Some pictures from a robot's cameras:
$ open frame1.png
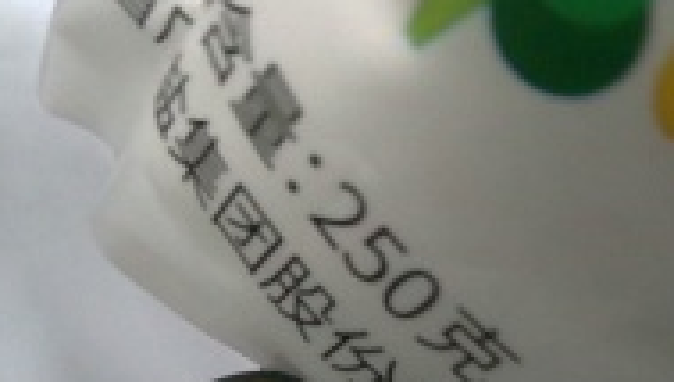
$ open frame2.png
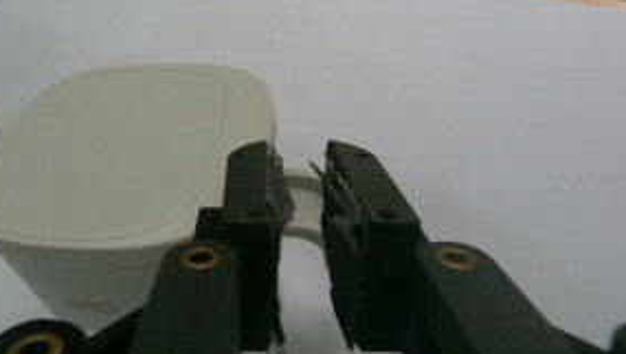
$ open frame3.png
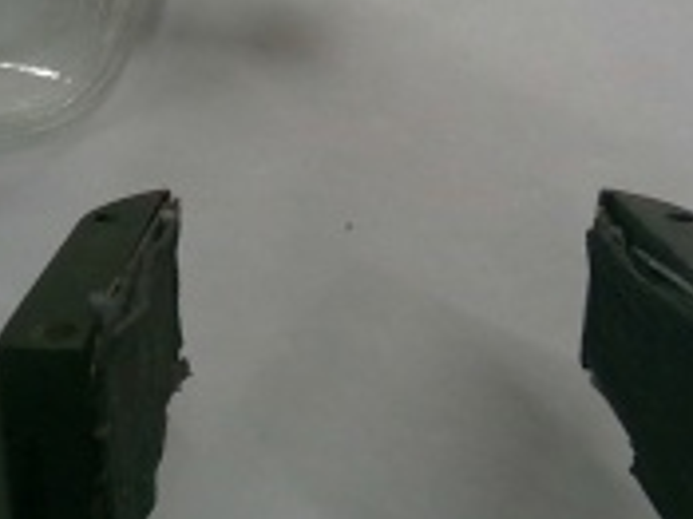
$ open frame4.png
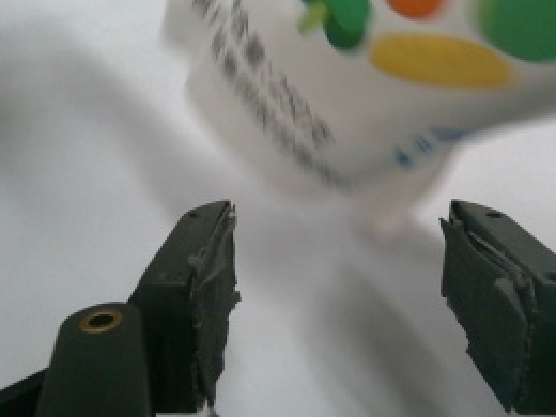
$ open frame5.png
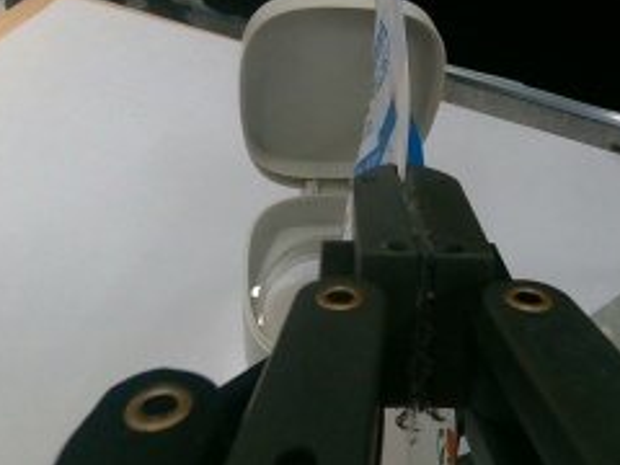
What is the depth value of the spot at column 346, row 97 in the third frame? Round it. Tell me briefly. Around 15 cm.
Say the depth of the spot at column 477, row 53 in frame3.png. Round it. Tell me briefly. About 15 cm from the camera.
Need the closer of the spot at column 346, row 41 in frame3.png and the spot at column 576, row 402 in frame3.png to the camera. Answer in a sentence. Pretty sure it's the spot at column 576, row 402 in frame3.png.
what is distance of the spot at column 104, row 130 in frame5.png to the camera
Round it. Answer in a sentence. The depth is 40 cm.
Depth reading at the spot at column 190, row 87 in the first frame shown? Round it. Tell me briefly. Somewhere near 7 cm.
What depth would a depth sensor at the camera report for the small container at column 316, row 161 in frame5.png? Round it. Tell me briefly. 23 cm from the camera.
